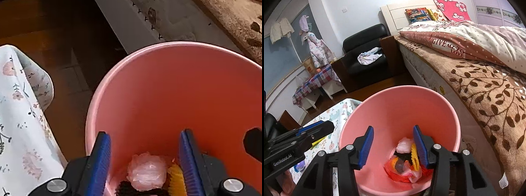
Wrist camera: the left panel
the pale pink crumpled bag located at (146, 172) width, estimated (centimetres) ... 5.9
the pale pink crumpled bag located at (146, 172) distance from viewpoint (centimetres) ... 34.3
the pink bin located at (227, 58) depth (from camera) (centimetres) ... 28.0
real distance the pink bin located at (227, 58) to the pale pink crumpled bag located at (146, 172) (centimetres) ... 19.3
